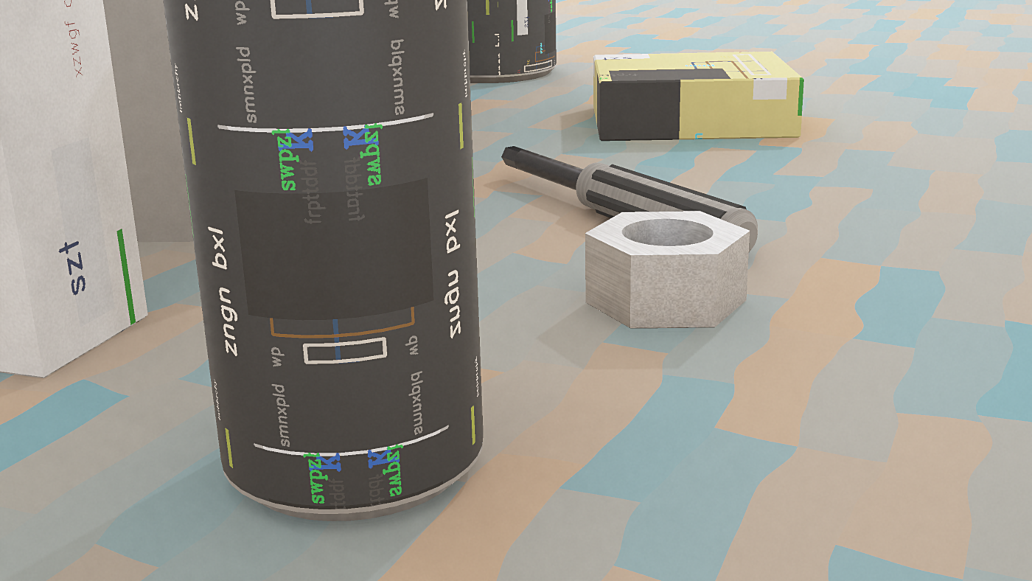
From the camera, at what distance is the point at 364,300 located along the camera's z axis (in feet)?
0.662

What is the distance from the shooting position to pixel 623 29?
0.830 m

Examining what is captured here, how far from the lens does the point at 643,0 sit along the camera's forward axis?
995 mm

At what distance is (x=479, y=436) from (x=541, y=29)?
445mm

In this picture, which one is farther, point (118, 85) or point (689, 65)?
point (689, 65)

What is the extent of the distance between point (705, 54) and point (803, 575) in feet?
1.292

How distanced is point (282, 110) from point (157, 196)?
0.208m

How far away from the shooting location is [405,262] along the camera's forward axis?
0.666 feet

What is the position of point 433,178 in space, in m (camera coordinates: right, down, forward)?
(-0.014, -0.019, 0.203)

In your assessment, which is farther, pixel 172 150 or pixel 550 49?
pixel 550 49

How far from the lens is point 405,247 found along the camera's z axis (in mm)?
202

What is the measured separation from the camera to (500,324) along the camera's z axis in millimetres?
311

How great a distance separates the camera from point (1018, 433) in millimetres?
247

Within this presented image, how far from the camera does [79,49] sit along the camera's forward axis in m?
0.286

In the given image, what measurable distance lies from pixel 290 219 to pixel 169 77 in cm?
19.4

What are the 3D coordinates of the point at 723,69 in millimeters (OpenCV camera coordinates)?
(92, -98, 518)

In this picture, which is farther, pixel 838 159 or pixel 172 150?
pixel 838 159

